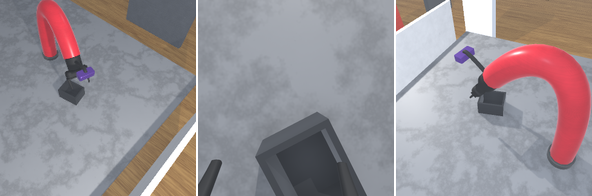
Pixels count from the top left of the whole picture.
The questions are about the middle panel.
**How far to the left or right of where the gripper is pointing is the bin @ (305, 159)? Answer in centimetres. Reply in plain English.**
To line the gripper up with the bin @ (305, 159), it needs to move 2.4 cm right.

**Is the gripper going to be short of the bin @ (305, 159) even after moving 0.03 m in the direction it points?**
Yes.

